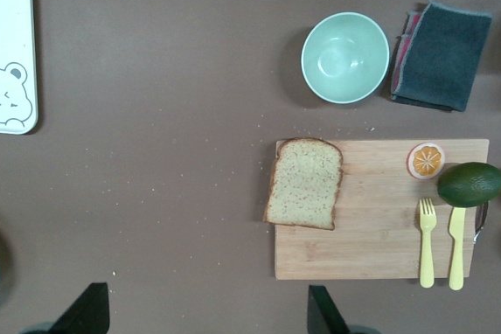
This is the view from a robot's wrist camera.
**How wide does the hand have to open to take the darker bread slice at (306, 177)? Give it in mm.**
107 millimetres

